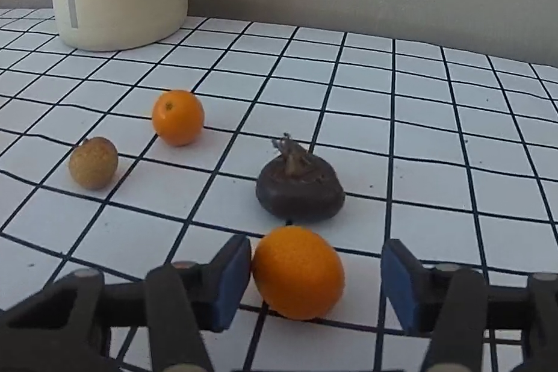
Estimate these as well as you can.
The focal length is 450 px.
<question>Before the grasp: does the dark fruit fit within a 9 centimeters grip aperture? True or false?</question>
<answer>True.</answer>
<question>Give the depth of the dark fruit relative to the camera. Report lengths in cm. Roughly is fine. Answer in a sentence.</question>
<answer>The camera is 21 centimeters from the dark fruit.</answer>
